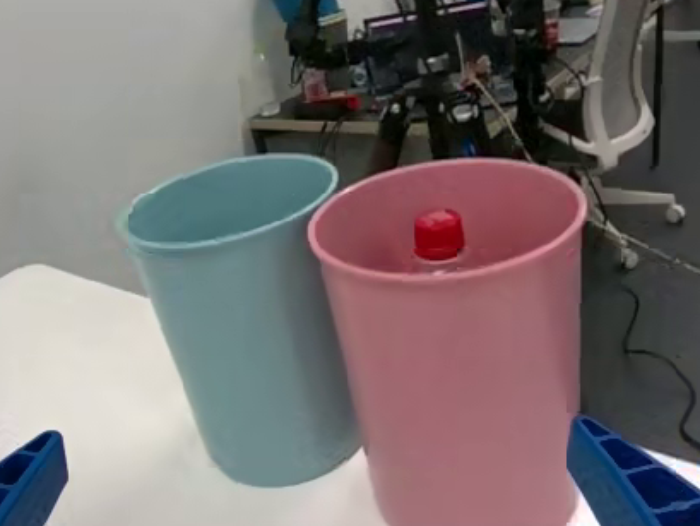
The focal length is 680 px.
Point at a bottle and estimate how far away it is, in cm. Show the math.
Location: (438, 242)
Endpoints: (415, 241), (464, 241)
Apparent size = 464 - 415 = 49 px
Actual size ≈ 3.0 cm
Distance from the camera = focal length × actual size / apparent size = 680 × 3.0 / 49 = 41.6 cm
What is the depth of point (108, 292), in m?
0.900
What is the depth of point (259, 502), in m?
0.521
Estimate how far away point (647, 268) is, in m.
2.185
